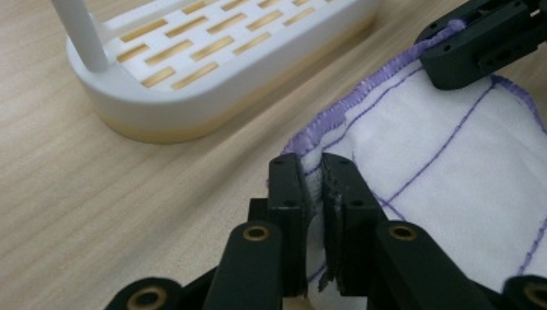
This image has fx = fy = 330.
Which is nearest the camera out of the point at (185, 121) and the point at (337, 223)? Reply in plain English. Of the point at (185, 121) and the point at (337, 223), nearest the camera position is the point at (337, 223).
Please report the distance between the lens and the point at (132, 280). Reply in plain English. Seen from the camera, the point at (132, 280) lies at a depth of 10.3 centimetres.
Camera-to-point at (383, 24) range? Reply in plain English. Looking through the camera, the point at (383, 24) is about 18.4 centimetres away.
